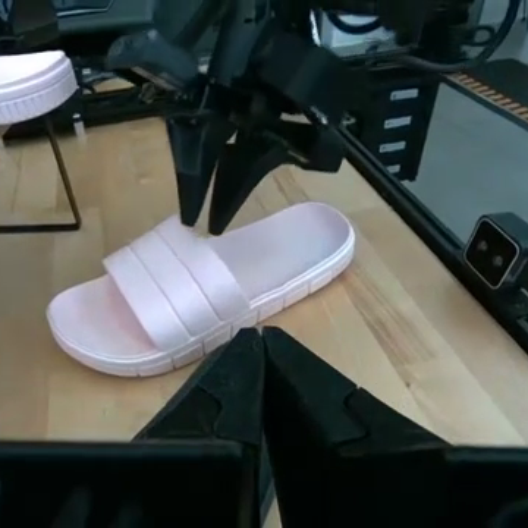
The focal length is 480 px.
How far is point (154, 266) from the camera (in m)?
0.340
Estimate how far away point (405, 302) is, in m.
0.374
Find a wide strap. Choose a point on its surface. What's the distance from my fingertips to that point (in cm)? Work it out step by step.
Where the fingertips would meet: pixel (260, 353), depth ~ 11.0 cm
Wide strap: pixel (181, 292), depth ~ 32.5 cm
Forward = object depth - fingertip depth = 32.5 - 11.0 = 21.5 cm
Right of the fingertips ~ -3.4 cm
Down from the fingertips ~ -0.4 cm
Straight-line distance = sqrt(forward**2 + right**2 + down**2) = sqrt(21.5**2 + (-3.4)**2 + (-0.4)**2) = 21.8 cm
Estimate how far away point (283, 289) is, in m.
0.361
